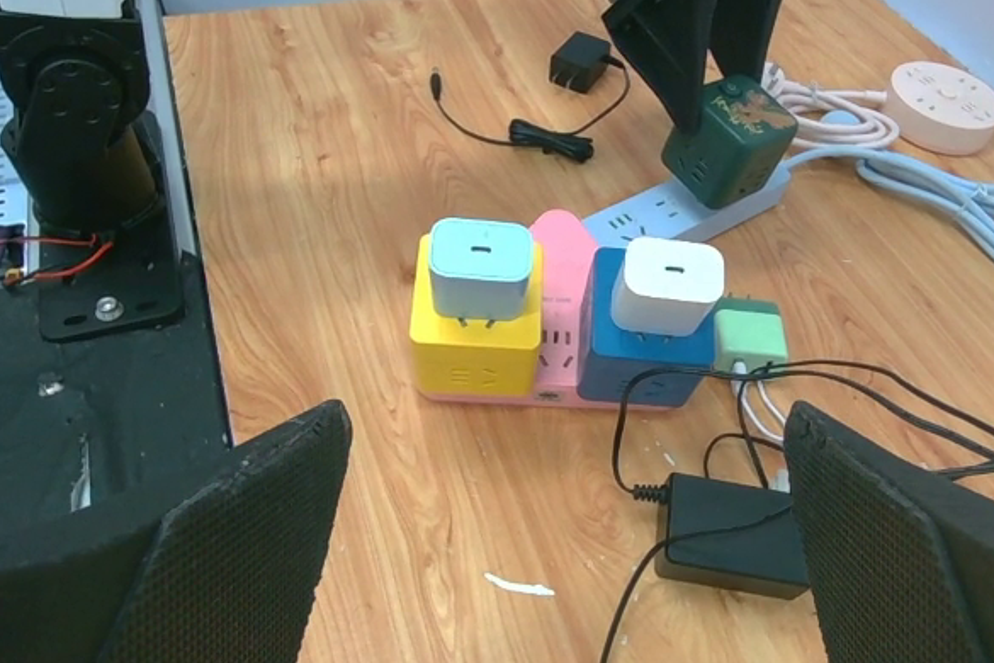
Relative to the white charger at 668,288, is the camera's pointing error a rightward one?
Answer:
no
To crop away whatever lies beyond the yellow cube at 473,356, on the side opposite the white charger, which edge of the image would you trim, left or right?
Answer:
left
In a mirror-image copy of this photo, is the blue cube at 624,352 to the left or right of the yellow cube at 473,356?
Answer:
left
